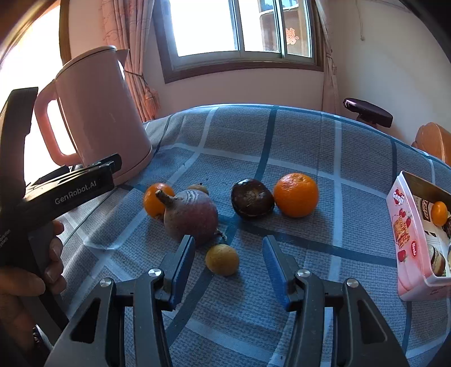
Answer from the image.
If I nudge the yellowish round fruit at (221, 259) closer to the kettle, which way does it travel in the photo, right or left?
Left
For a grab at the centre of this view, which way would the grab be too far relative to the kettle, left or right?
Right
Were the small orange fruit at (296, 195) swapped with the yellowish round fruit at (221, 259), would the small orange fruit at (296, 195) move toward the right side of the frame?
No
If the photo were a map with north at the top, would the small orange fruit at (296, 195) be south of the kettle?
Yes
